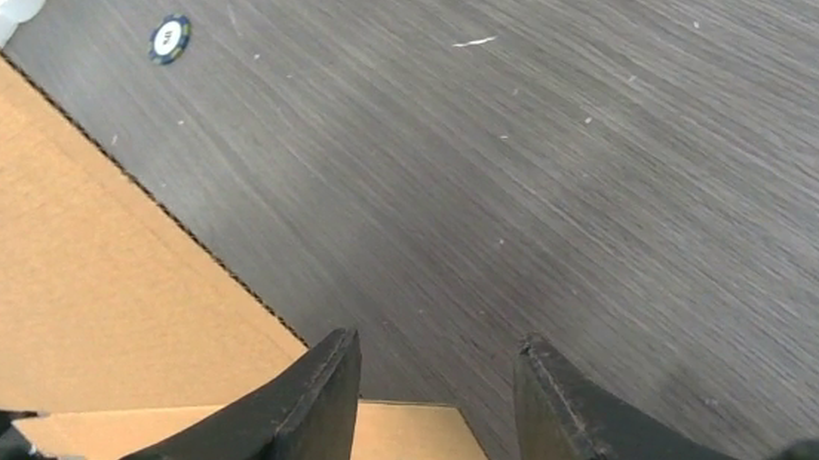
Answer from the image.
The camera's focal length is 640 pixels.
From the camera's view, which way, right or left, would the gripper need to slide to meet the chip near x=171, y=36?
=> left
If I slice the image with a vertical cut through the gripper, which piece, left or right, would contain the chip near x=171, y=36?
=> left
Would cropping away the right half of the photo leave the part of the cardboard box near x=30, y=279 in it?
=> yes
